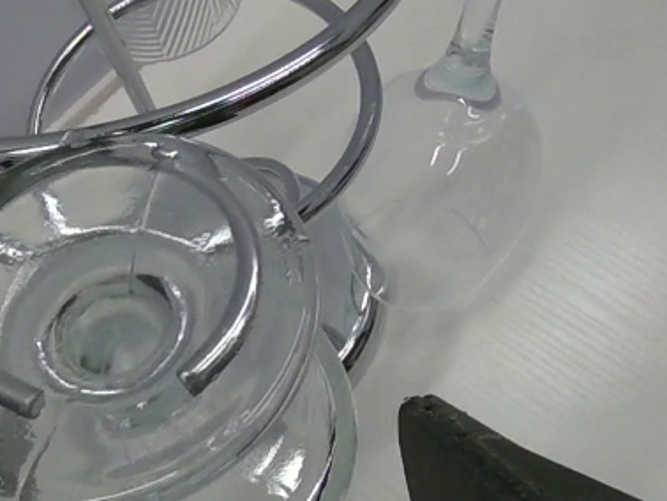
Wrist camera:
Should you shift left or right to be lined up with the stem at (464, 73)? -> right
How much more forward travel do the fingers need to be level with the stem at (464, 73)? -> 0.119 m
